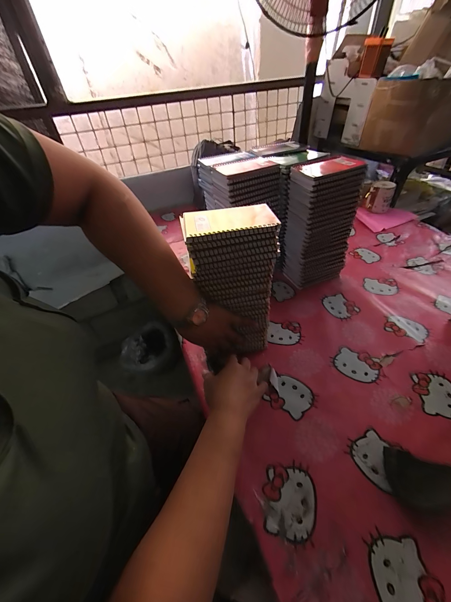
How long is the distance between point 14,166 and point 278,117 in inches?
47.84

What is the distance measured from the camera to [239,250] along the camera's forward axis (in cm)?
36.1

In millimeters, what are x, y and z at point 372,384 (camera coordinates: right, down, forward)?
(272, 154, 460)

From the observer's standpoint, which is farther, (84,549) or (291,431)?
(291,431)

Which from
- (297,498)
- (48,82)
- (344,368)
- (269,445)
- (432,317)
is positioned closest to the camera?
(297,498)

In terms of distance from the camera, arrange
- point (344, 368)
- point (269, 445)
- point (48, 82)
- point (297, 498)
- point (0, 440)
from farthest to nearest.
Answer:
point (48, 82) > point (344, 368) > point (269, 445) > point (297, 498) > point (0, 440)

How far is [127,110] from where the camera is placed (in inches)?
34.42

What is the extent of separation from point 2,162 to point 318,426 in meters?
0.518

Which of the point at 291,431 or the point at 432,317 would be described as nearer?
the point at 291,431

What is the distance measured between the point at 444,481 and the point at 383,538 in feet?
0.367

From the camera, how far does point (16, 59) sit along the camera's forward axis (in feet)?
2.791

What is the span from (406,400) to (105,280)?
112.5 cm

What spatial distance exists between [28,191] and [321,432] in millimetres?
498

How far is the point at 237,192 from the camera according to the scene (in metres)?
0.527

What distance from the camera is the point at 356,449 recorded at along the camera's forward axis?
38.6 centimetres

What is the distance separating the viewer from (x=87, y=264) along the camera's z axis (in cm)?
108.6

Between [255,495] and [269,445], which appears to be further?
[269,445]

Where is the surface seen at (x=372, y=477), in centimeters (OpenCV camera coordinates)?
(21.0, 25.3, 35.8)

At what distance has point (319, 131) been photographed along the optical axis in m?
1.195

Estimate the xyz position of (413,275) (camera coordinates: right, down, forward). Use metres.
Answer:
(0.510, -0.068, 0.676)

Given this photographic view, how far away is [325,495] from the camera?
0.346m

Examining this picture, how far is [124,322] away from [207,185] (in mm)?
936

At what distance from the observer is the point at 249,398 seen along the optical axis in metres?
0.385
